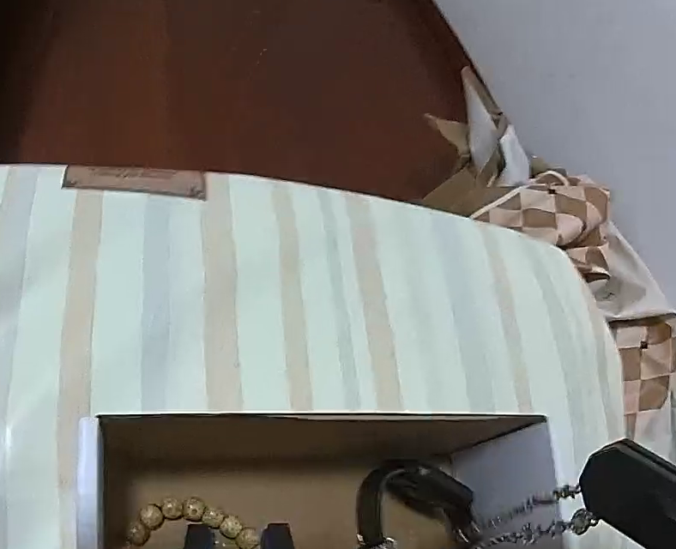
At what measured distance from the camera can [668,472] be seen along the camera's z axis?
0.109 metres

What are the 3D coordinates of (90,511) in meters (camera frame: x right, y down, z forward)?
(-0.063, 0.060, 0.114)

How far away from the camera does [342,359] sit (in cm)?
24.9

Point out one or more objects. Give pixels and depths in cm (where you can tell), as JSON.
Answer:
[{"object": "silver chain", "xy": [540, 530]}, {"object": "wooden bead bracelet", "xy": [139, 531]}, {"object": "open white box", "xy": [88, 505], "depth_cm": 11.5}, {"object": "black bracelet", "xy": [413, 535]}]

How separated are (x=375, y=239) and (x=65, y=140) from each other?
2.258 ft

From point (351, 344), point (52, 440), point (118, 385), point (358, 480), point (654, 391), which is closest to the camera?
point (52, 440)

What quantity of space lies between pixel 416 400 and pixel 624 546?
0.189 meters

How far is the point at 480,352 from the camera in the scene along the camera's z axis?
0.290m

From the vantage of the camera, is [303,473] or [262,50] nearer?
[303,473]

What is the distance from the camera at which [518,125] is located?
112.1cm

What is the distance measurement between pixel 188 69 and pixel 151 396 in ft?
2.977

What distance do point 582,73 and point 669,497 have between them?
104.8 centimetres

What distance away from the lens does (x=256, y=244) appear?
0.856ft

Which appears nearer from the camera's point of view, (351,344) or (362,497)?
(362,497)

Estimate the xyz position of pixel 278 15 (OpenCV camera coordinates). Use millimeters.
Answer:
(-111, -642, 1174)

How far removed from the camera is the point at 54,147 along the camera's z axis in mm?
753

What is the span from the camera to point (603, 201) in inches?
27.61

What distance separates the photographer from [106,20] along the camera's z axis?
0.957 meters
